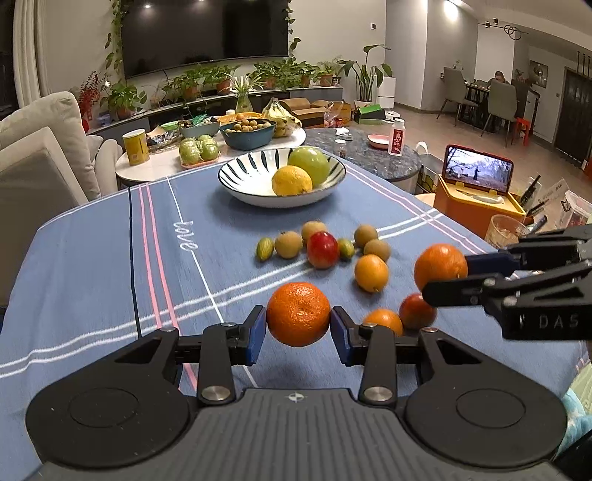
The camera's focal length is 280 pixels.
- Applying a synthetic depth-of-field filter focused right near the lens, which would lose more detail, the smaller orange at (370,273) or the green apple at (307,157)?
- The green apple
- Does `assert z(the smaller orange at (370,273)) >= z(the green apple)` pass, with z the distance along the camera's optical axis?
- No
